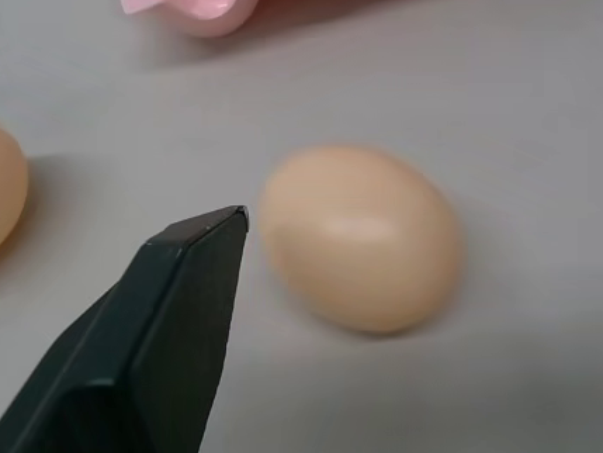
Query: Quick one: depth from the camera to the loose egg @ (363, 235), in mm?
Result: 117 millimetres
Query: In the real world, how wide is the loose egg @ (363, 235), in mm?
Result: 49 millimetres
